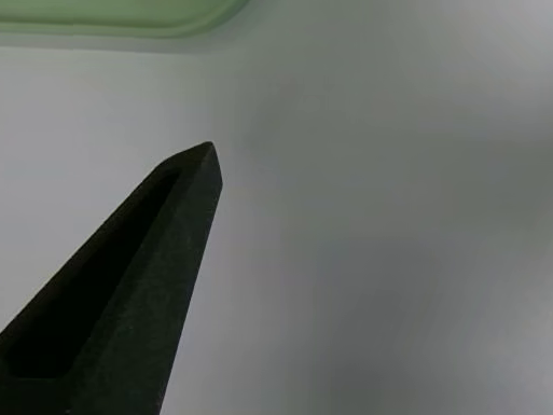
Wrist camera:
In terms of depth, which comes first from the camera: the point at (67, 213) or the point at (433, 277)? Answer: The point at (433, 277).
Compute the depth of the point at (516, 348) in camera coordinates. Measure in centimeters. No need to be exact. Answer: 21 cm.
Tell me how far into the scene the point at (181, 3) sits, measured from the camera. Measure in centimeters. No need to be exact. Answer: 24 cm.
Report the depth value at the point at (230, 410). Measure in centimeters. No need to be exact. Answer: 25 cm.
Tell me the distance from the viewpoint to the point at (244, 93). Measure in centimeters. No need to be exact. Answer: 24 cm.
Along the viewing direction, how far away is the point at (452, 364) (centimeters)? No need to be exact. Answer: 22 cm.
